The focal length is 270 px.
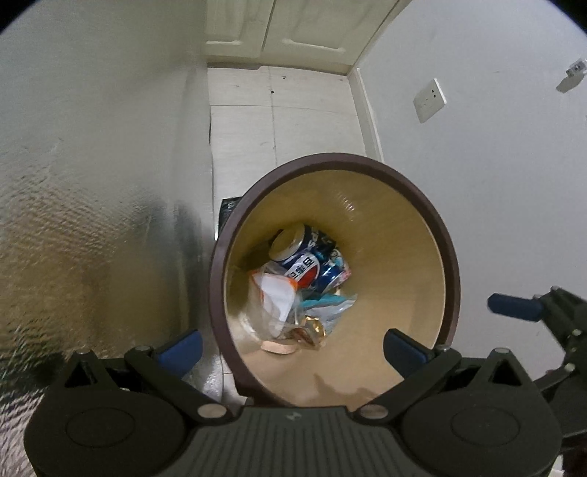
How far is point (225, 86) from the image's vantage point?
0.73m

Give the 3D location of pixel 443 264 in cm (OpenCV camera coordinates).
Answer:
(15.9, -0.3, 25.7)

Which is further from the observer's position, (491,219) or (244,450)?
(491,219)

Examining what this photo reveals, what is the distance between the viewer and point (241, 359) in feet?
0.62

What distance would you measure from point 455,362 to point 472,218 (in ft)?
1.70

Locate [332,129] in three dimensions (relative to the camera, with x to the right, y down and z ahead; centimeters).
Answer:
(13.1, -45.2, 80.8)

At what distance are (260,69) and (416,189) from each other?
0.84 m

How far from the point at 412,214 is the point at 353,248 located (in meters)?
0.14

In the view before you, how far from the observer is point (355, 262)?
405 millimetres

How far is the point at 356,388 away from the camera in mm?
269

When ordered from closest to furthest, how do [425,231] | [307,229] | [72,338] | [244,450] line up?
[244,450] < [72,338] < [425,231] < [307,229]

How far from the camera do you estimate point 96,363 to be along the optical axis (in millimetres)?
72

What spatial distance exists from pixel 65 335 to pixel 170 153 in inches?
10.77

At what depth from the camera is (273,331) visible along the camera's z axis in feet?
1.27

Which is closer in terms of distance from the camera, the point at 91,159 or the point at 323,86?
the point at 91,159

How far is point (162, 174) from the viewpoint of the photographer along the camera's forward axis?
0.26 metres

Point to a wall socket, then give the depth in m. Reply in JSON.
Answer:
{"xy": [429, 100], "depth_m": 0.512}

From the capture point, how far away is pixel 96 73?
9.3 centimetres
